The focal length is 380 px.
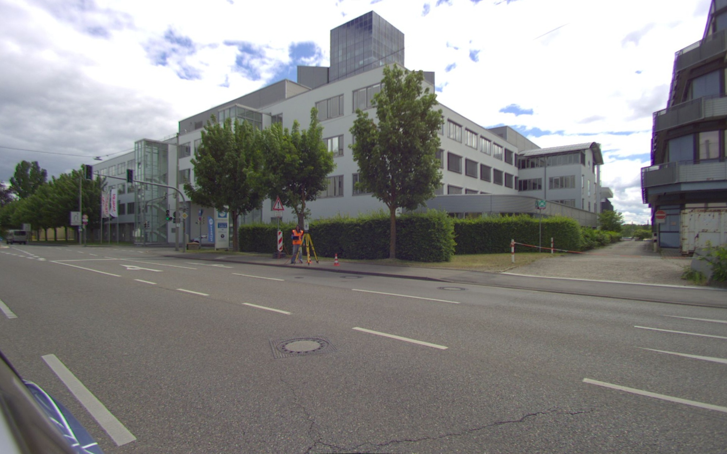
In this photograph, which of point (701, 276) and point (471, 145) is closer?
point (701, 276)

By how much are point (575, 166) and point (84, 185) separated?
7697 cm

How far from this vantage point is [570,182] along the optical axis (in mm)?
65275

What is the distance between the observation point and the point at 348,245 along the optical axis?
21.3 m

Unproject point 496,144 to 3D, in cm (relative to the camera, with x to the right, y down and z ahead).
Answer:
(2004, -1137, 5461)

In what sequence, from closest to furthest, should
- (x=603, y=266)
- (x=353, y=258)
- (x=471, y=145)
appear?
(x=603, y=266)
(x=353, y=258)
(x=471, y=145)

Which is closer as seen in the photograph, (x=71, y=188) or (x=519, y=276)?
(x=519, y=276)

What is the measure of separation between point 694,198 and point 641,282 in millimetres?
18345

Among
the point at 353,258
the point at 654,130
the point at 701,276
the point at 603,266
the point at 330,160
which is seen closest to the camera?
the point at 701,276

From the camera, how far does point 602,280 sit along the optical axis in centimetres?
1157

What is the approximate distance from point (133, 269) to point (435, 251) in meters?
12.7

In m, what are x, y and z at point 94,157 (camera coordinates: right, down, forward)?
(-19.89, -5.05, 28.57)

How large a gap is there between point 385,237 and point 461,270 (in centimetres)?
543

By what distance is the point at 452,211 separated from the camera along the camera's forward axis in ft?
96.3

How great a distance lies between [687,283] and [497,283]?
5.24 meters

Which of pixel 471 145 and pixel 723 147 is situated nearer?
pixel 723 147

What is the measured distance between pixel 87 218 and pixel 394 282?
56.0 m

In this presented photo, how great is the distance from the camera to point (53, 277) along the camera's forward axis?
12525 millimetres

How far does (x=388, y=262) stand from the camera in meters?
16.9

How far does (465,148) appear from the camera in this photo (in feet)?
152

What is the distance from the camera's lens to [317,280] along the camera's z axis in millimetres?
12114

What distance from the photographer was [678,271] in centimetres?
1269

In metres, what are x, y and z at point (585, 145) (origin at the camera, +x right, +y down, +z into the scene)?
(35.44, -12.21, 58.92)
